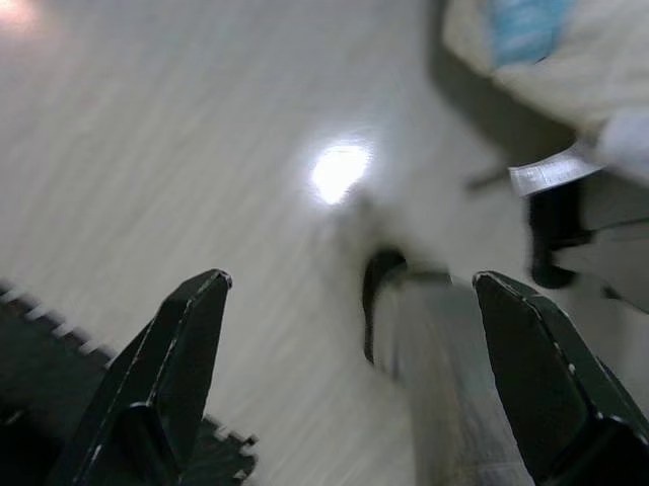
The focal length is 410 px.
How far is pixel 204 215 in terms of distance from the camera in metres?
0.607

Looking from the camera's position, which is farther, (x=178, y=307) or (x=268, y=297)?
(x=268, y=297)

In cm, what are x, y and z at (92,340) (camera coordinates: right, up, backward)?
(-37.0, -15.8, -64.2)

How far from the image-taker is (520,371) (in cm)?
8.6

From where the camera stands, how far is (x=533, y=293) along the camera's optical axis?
0.090 m

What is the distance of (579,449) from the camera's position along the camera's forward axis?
0.068 metres

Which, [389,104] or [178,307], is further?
[389,104]

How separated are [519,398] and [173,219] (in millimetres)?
592

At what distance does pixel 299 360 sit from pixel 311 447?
0.482 feet

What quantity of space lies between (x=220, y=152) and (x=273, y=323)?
0.267 metres

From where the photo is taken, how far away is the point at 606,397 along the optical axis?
0.066 m

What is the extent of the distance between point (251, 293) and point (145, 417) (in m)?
0.564

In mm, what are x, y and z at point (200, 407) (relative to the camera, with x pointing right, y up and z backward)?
(-28, -37, -89)

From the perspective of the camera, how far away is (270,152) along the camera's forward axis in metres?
0.594

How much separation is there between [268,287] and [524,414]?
55.4 cm

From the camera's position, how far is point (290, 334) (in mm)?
632

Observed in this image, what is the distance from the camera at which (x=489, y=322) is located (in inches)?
4.12

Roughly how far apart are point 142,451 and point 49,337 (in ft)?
2.263

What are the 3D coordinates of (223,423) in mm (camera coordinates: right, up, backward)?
(-167, -295, -655)

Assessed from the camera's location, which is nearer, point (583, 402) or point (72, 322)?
point (583, 402)

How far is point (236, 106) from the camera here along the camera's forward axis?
0.584m
